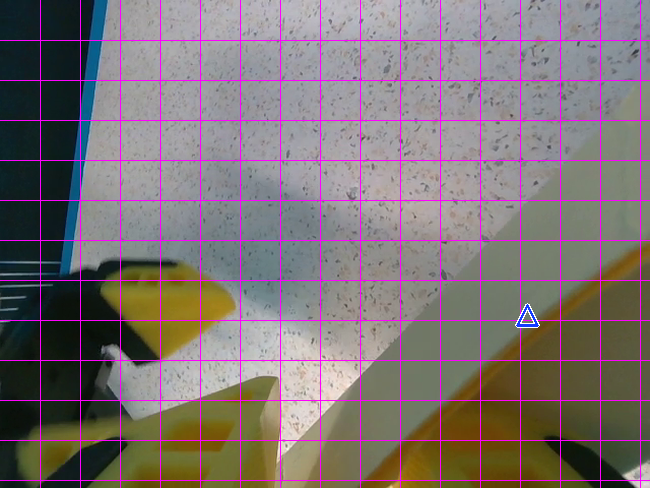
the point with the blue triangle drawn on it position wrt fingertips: Right: 2.6 cm, up: 4.0 cm, back: 2.4 cm
